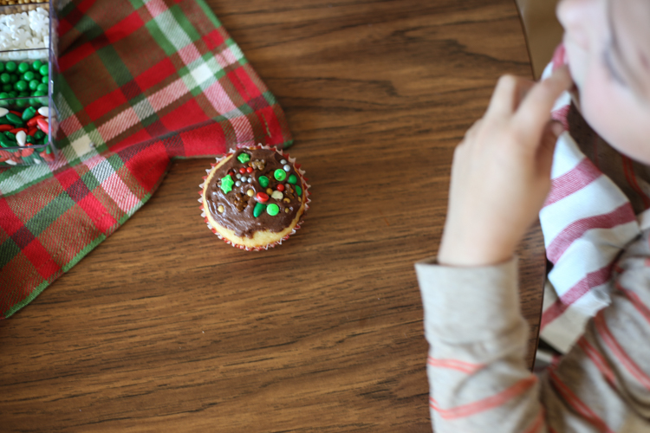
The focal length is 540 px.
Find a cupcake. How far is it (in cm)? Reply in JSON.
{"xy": [254, 197], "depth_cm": 32.0}
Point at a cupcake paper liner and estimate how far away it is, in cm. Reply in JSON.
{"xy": [283, 237], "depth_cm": 32.7}
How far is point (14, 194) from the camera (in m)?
0.34
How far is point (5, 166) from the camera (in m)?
0.34
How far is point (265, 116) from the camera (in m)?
0.35
